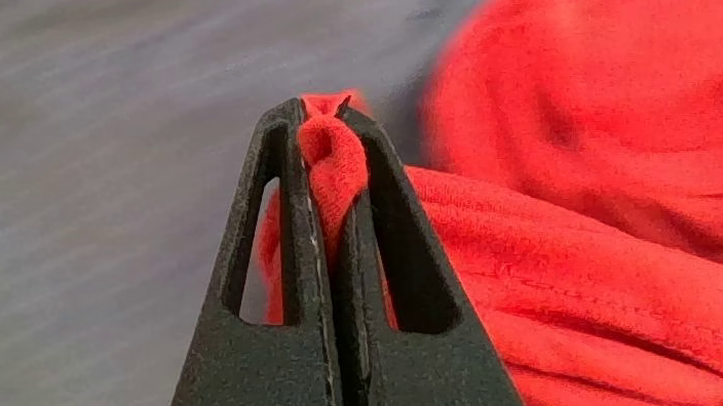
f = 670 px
Which one is farther, camera-wise: the point at (478, 25) or the point at (110, 92)?

point at (478, 25)

How far from the camera would you say the point at (137, 232) is (mm)? Number only.

169

distance the point at (32, 93) and the point at (478, 25)
Give it in mm. Number only.

129

Camera-to-point at (28, 80) range (mm)? Number only.

169

